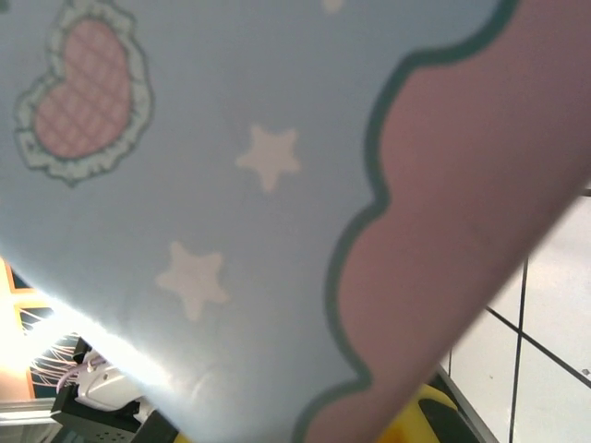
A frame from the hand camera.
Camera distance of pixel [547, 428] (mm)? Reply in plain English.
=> In camera coordinates, pixel [547, 428] has a depth of 224 mm.
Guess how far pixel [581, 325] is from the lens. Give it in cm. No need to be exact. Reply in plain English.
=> Pixel [581, 325] has a depth from the camera of 19 cm.
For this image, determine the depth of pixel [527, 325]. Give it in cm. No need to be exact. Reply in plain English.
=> The depth of pixel [527, 325] is 24 cm.
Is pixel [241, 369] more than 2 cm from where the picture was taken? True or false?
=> True
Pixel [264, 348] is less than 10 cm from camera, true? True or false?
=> True
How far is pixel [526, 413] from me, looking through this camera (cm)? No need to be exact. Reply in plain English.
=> The z-distance from the camera to pixel [526, 413] is 24 cm.
